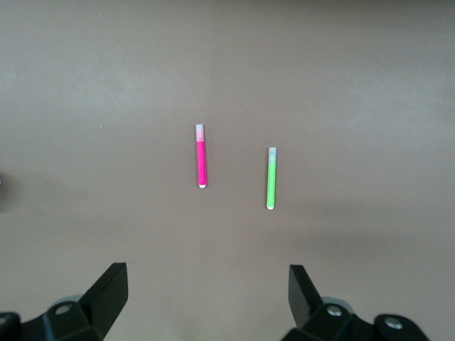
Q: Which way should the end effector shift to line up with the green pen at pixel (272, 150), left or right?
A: right
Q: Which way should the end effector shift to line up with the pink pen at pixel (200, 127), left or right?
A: left
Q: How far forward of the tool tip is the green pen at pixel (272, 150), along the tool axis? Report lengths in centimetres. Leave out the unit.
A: 42.2
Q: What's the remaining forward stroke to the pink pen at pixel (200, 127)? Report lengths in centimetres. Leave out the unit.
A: 42.4
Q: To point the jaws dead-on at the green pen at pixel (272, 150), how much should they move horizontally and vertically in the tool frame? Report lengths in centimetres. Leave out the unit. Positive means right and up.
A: (10.6, 5.5)
